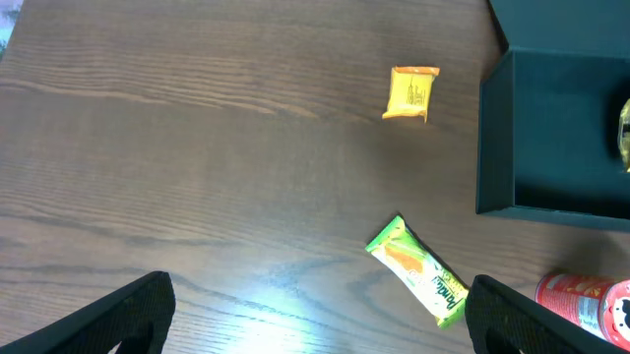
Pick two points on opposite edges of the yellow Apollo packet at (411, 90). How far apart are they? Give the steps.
True size ≈ 6.7 cm
Edge pixels: (406, 116), (416, 67)
Size in pixels = sqrt((416 - 406)^2 + (116 - 67)^2) = 50 px
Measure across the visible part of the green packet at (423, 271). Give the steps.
True size ≈ 4.6 cm
Edge pixels: (408, 286), (436, 259)
Size in pixels = sqrt((436 - 408)^2 + (286 - 259)^2) = 39 px
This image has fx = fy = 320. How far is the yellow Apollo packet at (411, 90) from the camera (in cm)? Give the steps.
Depth = focal length * true size / size in pixels = 320 * 6.7 / 50 = 42.9 cm
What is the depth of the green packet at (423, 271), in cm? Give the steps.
Depth = focal length * true size / size in pixels = 320 * 4.6 / 39 = 37.7 cm
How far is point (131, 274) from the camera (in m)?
0.412
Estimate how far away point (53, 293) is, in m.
0.415
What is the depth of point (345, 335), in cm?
37.9
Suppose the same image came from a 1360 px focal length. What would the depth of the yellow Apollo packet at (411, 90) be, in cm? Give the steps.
Depth = focal length * true size / size in pixels = 1360 * 6.7 / 50 = 182.2 cm
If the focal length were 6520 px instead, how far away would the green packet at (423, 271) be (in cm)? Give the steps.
Depth = focal length * true size / size in pixels = 6520 * 4.6 / 39 = 769.0 cm
